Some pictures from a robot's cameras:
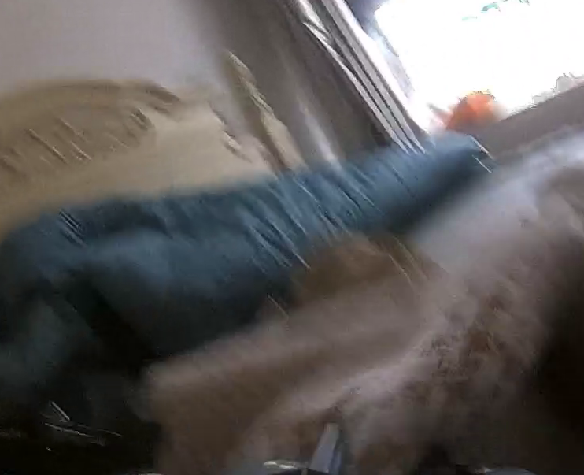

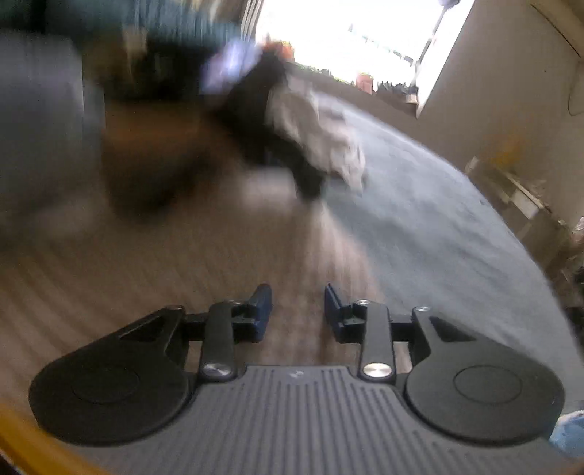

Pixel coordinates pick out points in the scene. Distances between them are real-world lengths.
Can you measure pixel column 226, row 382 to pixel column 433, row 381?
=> Approximately 0.05 metres.
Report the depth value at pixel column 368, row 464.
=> Approximately 0.03 metres.
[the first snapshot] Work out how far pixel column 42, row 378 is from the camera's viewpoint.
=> Approximately 0.88 metres.
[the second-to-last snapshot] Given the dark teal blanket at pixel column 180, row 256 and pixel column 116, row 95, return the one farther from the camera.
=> Pixel column 116, row 95.
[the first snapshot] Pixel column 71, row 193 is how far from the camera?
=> Approximately 1.45 metres.
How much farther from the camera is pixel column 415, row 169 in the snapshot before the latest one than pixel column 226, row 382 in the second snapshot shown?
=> 1.40 metres.
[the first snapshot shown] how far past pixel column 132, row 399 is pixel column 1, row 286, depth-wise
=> Approximately 0.19 metres.
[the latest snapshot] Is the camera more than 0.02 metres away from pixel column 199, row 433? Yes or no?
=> Yes.
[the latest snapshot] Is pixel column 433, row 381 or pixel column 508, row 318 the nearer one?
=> Pixel column 433, row 381.
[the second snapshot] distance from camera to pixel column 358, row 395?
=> Approximately 0.05 metres.
